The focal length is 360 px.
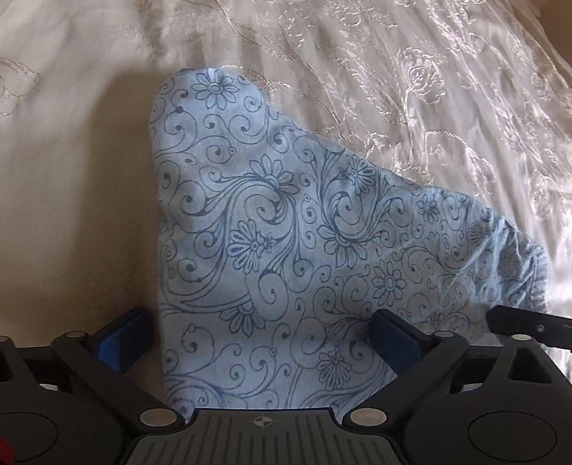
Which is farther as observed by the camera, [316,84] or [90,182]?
[316,84]

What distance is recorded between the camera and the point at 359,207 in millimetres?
167

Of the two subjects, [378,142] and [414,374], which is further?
[378,142]

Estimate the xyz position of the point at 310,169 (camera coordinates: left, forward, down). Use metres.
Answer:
(-0.011, 0.158, -0.028)

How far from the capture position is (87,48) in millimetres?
141

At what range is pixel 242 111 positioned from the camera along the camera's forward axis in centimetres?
14.2

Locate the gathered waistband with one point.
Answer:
[531,261]

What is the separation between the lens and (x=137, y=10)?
6.24 inches

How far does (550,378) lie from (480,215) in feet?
0.485

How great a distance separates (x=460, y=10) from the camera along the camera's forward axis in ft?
1.244

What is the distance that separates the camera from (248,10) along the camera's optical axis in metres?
0.193

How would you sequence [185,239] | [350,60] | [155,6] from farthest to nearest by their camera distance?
[350,60], [155,6], [185,239]

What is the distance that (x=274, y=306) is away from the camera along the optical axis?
0.130m

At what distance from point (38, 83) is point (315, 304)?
0.524 feet

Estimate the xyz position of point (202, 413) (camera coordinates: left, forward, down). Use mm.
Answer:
(16, 62, 35)

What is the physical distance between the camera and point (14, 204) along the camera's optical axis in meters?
0.110

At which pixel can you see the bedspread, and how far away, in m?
[30,199], 0.114 m

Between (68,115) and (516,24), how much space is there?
0.750 metres

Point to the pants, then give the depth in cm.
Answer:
(292, 247), 14.2 cm

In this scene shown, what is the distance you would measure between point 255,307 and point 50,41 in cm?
16.4
